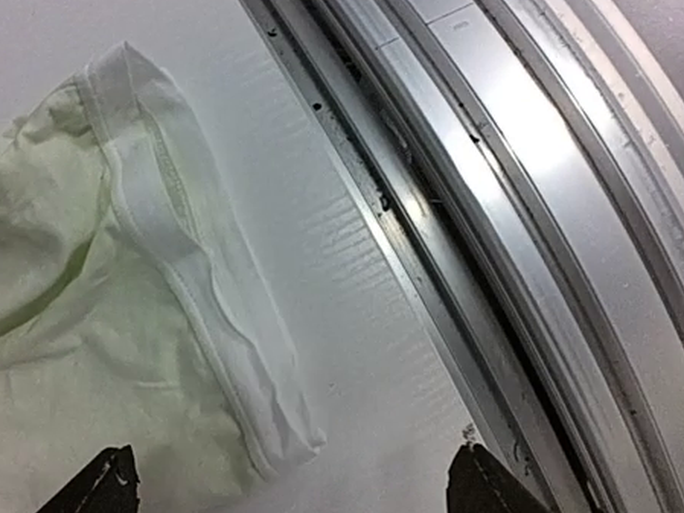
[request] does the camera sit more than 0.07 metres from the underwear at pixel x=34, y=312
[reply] yes
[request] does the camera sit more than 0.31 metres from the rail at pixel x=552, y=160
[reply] no
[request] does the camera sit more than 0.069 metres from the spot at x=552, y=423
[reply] yes
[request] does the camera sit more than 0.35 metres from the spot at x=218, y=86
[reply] no
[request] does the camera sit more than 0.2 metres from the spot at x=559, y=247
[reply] no
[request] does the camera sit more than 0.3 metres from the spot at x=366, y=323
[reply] no
